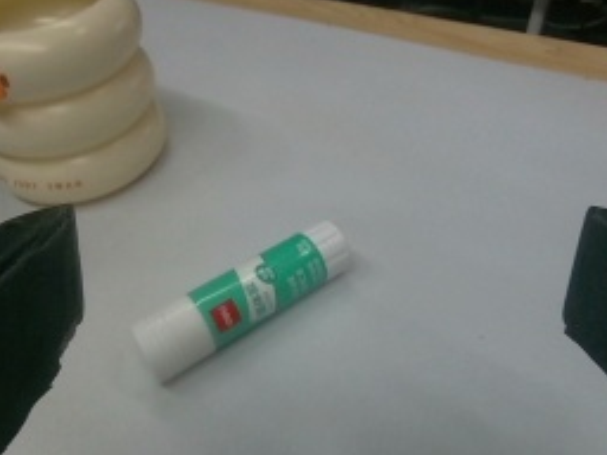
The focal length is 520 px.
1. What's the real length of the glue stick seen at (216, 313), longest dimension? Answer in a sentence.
It measures roughly 9.3 centimeters.
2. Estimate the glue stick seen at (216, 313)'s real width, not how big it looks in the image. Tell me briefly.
2.4 centimeters, roughly.
